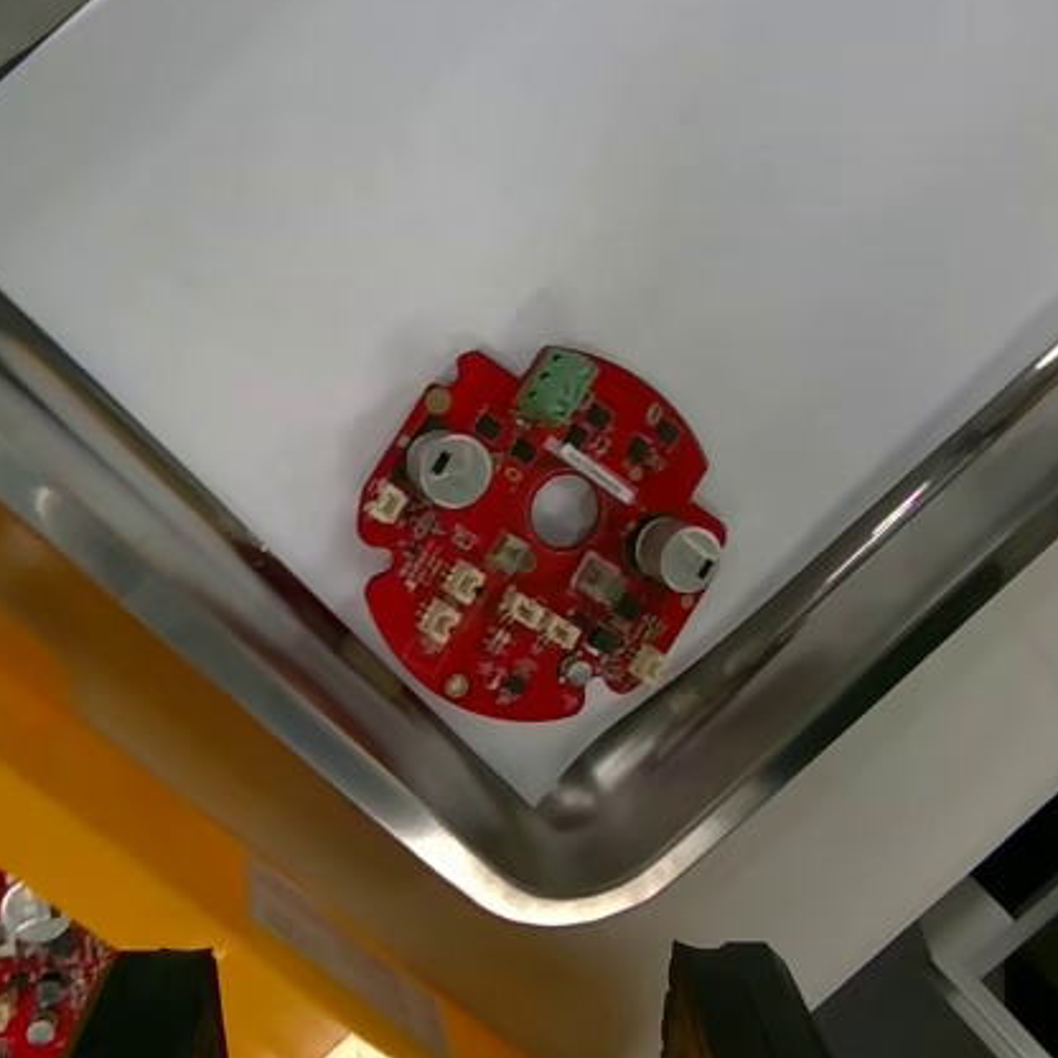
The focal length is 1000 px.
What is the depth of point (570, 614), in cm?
24.8
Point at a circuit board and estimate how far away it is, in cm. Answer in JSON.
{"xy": [515, 545], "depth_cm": 24.0}
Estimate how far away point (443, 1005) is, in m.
0.257
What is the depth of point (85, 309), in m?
0.214
